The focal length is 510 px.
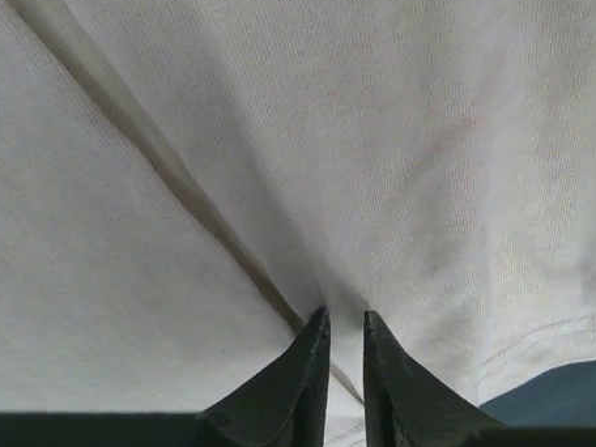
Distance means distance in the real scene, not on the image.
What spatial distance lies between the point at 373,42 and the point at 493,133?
4.0 cm

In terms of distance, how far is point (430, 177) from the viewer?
0.124 meters

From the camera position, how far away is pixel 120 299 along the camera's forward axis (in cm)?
12.5

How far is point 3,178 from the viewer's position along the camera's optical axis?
102mm

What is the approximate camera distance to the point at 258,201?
118 millimetres

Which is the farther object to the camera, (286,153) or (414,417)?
(286,153)

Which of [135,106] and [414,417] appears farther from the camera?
[135,106]

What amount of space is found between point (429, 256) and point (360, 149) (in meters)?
0.040

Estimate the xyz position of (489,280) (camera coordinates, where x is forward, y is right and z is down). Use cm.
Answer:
(15.1, 5.9, 1.7)

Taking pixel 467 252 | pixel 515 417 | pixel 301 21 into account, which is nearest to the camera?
pixel 301 21

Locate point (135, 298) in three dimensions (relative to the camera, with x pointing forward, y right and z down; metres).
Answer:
(0.126, -0.039, 0.018)

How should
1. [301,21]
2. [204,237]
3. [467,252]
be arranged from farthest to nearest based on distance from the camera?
[467,252]
[204,237]
[301,21]

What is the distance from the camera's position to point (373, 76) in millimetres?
108

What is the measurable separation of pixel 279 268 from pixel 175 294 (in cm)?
2.6

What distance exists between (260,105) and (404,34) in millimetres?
33

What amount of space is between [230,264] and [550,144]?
89mm

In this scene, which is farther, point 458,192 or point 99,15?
point 458,192

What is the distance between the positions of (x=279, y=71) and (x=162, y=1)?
0.024 metres

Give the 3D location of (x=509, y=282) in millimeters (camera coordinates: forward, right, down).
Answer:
(155, 67, 19)

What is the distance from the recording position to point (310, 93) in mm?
107

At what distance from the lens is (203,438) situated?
34 mm

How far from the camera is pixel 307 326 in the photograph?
13.0cm

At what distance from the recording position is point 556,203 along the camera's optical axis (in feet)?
0.462
